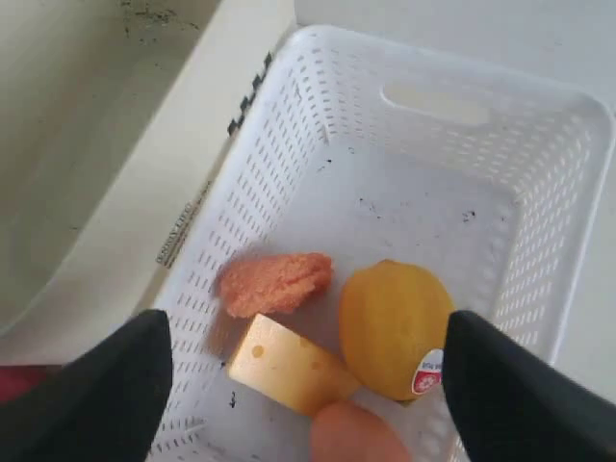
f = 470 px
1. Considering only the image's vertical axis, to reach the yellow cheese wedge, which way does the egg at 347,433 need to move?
up
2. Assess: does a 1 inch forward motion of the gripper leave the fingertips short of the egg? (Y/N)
Y
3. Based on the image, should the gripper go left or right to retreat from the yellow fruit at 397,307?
left
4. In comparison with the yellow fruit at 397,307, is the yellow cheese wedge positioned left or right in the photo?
left
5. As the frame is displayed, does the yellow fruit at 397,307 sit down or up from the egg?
up
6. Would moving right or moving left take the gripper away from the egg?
left
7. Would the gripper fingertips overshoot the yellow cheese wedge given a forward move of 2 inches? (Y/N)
N
